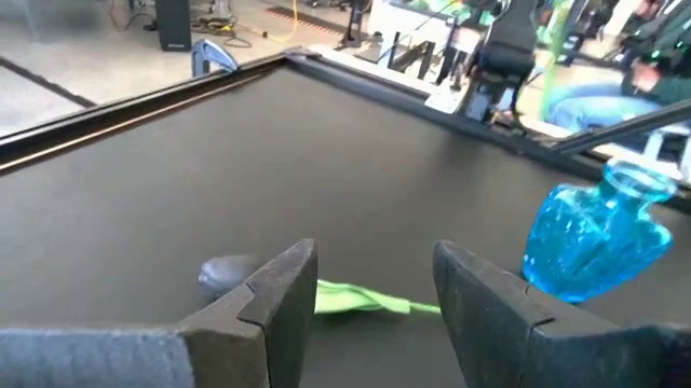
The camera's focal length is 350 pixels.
Relative to my fingers, the blue vase is on my right.
Looking down the gripper's axis, the fingertips are behind the blue vase by 5 inches.
